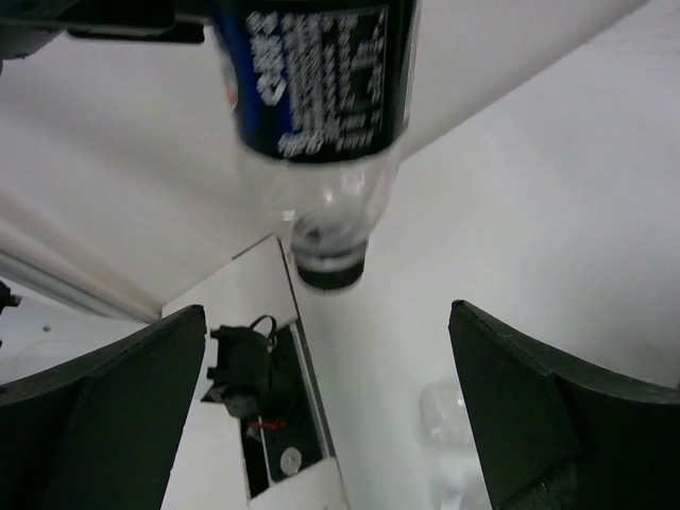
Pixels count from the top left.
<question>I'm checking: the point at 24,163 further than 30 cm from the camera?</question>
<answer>Yep</answer>
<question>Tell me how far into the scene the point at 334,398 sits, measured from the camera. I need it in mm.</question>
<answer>About 528 mm</answer>
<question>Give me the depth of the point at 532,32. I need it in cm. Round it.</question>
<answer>About 62 cm</answer>
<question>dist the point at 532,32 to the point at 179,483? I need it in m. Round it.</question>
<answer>About 0.83 m</answer>
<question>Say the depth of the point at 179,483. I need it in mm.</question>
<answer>About 575 mm</answer>
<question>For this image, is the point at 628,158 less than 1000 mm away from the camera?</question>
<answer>Yep</answer>
